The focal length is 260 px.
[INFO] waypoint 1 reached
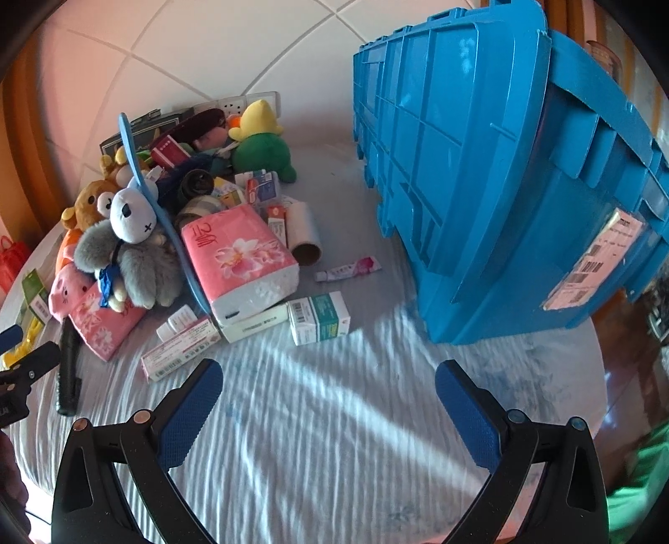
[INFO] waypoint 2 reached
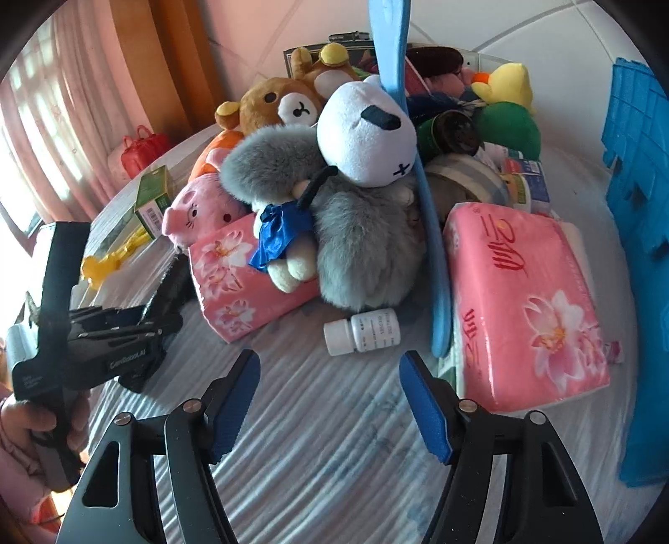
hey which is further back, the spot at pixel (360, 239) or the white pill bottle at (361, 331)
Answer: white pill bottle at (361, 331)
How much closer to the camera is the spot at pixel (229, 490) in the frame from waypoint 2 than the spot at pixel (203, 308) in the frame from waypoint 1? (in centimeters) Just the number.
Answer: 12.3
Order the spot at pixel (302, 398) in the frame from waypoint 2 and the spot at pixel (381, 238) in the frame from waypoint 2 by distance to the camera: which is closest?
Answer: spot at pixel (381, 238) in the frame from waypoint 2
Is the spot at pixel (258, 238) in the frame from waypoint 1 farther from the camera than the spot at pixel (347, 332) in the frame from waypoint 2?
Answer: Yes.
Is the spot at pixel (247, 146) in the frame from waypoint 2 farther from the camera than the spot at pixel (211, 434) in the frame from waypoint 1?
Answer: No.
